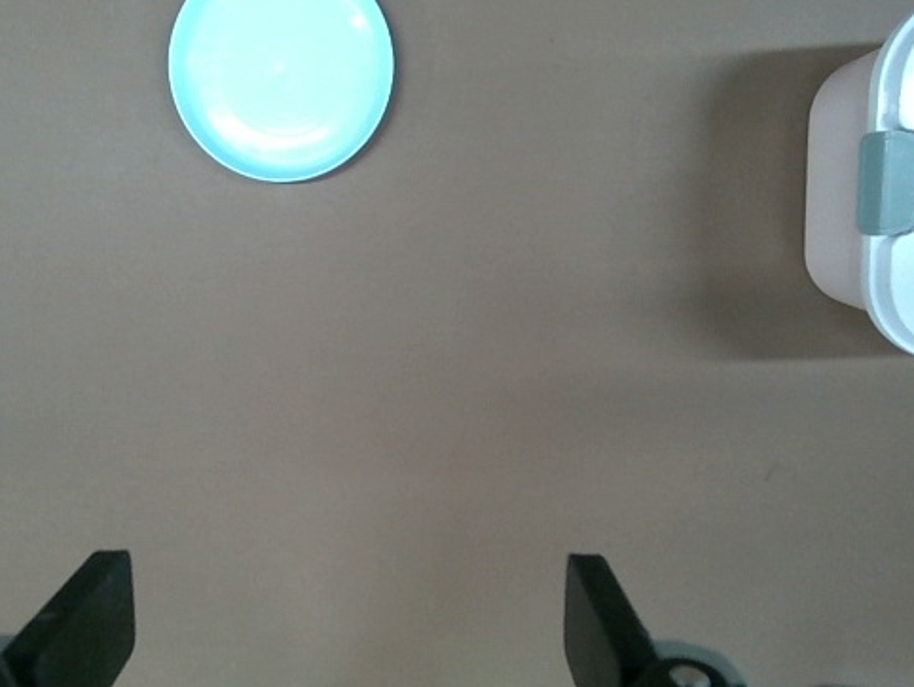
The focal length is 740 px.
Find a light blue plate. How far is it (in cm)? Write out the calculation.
Pixel: (281, 44)
Edges: (169, 64), (393, 64)
Size in pixels = 393 - 169 = 224 px
Real size ~ 18.5 cm
Distance from the camera = focal length * real size / size in pixels = 740 * 18.5 / 224 = 61.1 cm
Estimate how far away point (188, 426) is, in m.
0.667
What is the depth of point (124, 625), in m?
0.148
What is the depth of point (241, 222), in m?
0.637
